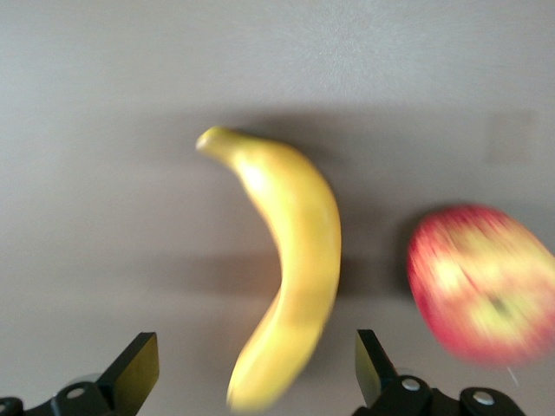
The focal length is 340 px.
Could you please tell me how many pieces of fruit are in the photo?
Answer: There are two pieces of fruit in the photo.
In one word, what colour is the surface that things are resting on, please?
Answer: Grey
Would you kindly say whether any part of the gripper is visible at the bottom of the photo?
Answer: Yes, both dark fingertips are.
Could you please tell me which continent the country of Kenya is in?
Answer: Kenya is in Africa.
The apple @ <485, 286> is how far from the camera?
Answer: About 15 cm
